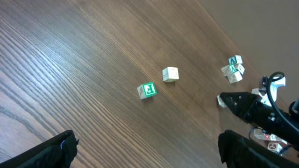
Along the viewing direction, how far away is the plain pale cube at (x=170, y=73), in mm? No need to be exact. Spell it out.
Three hundred seventy-two millimetres
Relative to the hand, does the plain pale cube at (x=170, y=73) fall on the left or right?
Right
Check the distance from my fingertips to the green letter at (x=148, y=90). Measure in mm. No need to be exact. Spell it out.
Two hundred forty-one millimetres
